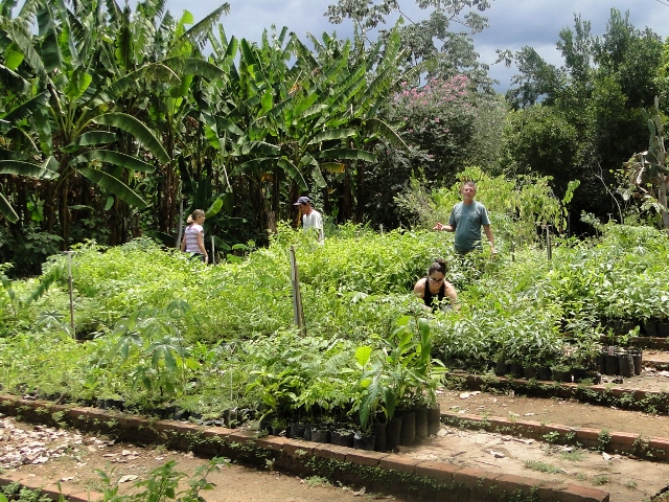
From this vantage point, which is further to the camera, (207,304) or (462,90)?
(462,90)

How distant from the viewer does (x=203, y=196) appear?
16.8m

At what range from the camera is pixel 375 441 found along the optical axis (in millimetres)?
4957

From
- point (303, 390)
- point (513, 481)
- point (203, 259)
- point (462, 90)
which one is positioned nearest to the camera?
point (513, 481)

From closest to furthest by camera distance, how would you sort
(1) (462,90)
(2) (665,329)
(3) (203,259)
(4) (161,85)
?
(2) (665,329) → (3) (203,259) → (4) (161,85) → (1) (462,90)

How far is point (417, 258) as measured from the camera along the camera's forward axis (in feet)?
31.5

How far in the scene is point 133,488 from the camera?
15.0 feet

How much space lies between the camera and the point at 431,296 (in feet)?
26.1

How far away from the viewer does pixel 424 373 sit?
520 cm

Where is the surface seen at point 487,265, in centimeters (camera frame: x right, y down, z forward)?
(194, 18, 934)

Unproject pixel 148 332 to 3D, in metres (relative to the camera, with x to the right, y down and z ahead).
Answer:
(-1.30, 0.57, 5.14)

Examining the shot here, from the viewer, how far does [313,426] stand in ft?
16.9

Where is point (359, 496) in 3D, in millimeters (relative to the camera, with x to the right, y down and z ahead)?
(152, 1516, 4551)

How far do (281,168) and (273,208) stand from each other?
3.65 ft

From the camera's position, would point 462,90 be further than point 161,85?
Yes

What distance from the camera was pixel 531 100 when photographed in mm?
41281

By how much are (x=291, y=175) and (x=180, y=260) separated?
7.54 m

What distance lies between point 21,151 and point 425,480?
12.1 m

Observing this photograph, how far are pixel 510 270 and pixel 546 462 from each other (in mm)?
4381

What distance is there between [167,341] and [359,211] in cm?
1738

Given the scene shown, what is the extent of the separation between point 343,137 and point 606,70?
44.9ft

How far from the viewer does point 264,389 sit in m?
5.29

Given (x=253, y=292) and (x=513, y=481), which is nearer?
(x=513, y=481)
